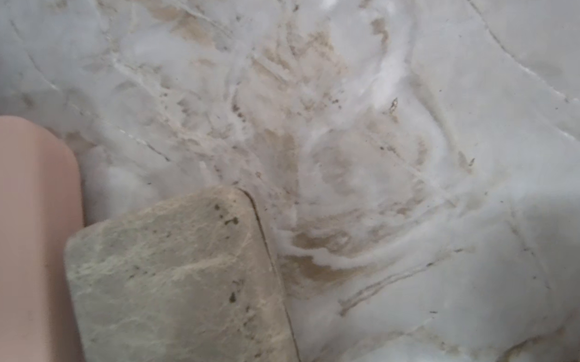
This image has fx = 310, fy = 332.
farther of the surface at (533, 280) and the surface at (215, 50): The surface at (215, 50)
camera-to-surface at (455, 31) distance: 5.5 inches
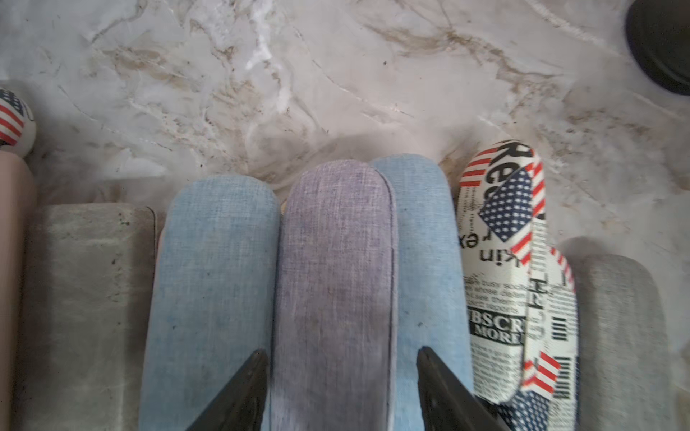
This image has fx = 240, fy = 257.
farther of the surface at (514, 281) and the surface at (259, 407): The surface at (514, 281)
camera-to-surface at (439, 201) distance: 5.3 inches
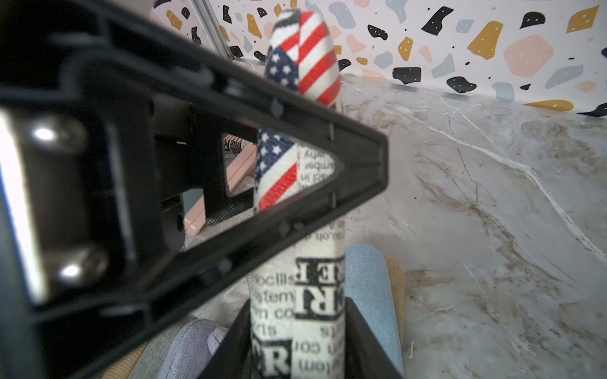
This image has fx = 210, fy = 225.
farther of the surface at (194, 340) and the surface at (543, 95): The surface at (543, 95)
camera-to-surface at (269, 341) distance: 2.3 inches
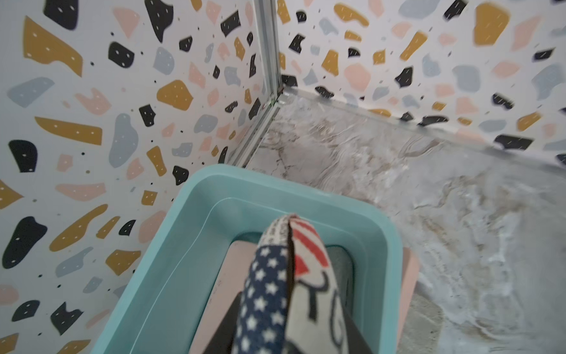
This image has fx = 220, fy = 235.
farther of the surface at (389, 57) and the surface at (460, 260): The surface at (389, 57)
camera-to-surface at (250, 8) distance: 15.6 inches
